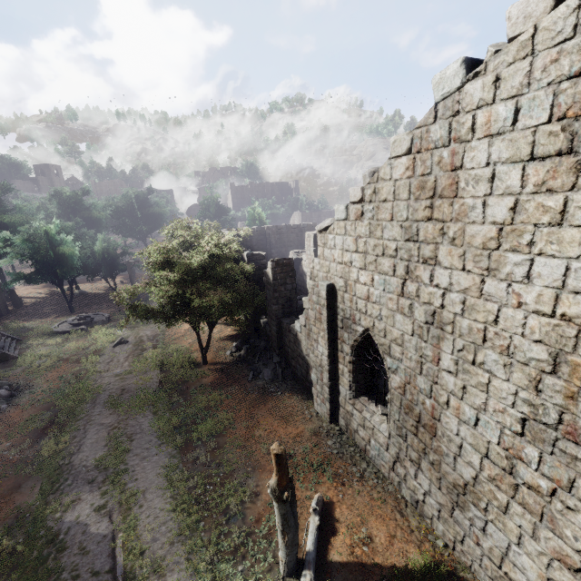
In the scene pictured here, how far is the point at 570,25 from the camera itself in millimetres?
3756

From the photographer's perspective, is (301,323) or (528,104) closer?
(528,104)

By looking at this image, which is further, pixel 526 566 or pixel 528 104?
pixel 526 566

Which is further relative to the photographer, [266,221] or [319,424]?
[266,221]

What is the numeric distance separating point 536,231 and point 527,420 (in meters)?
3.32

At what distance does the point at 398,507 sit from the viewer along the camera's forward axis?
8.41m

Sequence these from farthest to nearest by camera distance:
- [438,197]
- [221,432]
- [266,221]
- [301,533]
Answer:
[266,221], [221,432], [301,533], [438,197]

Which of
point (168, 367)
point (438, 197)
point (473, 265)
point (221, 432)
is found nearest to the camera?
point (473, 265)

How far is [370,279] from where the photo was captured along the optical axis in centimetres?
844

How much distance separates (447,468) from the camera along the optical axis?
7.05 meters

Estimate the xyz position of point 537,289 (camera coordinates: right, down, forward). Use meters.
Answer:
(3.98, -0.02, 4.68)

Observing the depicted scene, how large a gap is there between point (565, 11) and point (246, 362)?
16.9 metres

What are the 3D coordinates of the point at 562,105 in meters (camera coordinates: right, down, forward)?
(3.72, -2.53, 3.98)

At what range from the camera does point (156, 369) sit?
17.2m

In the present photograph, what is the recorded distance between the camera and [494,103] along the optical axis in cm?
473

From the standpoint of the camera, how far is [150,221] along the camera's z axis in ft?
176

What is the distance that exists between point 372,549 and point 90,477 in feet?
31.1

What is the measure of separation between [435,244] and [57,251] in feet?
108

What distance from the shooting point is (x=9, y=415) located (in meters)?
14.1

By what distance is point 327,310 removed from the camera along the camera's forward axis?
1048 cm

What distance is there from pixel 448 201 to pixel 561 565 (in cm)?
674

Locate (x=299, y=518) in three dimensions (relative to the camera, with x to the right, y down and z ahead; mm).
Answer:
(246, 6515, 8289)

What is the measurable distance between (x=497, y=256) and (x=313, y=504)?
7.93 m
